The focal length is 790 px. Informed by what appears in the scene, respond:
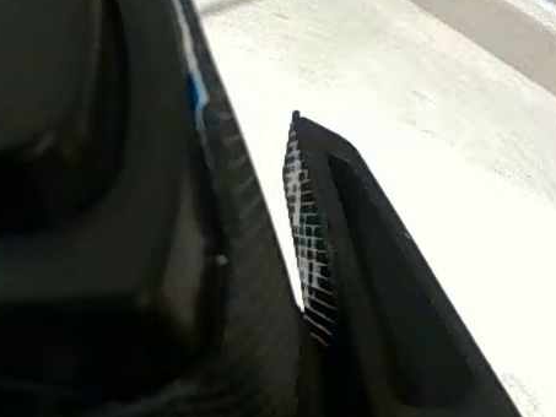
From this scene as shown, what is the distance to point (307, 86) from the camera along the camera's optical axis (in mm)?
532

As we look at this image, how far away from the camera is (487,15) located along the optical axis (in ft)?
1.826

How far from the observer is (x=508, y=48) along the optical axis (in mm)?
560

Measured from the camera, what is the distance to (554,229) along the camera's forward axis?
493 mm

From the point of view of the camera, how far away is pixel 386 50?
56.1cm

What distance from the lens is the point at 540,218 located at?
496 mm

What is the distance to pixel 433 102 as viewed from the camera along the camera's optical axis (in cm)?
54.0

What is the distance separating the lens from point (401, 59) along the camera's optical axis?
0.559 metres

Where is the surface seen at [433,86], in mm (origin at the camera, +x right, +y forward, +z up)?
(100, 547, 82)

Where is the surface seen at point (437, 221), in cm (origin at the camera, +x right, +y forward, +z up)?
(9.0, 48.4, -0.7)

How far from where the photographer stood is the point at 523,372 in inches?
17.14

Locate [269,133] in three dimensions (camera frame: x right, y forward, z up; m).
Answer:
(-0.008, 0.504, 0.048)
